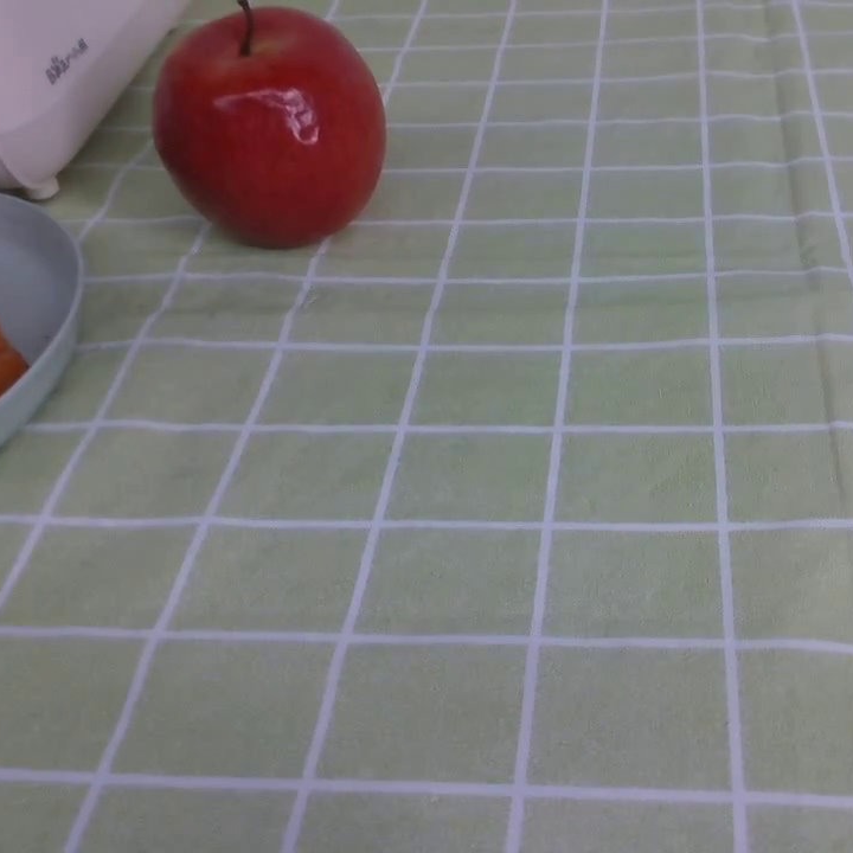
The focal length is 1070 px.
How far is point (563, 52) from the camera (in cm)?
51.9
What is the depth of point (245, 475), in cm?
31.8
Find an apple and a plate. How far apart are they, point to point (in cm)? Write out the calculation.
Apple: pixel (267, 90), depth ≈ 35.8 cm
Plate: pixel (4, 252), depth ≈ 40.5 cm
Difference in the image plane ≈ 12.0 cm
Depth difference = 40.5 − 35.8 = 4.7 cm
Total distance = √(difference in the image plane² + depth difference²) = √(12.0² + 4.7²) = 12.9 cm
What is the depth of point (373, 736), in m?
0.25
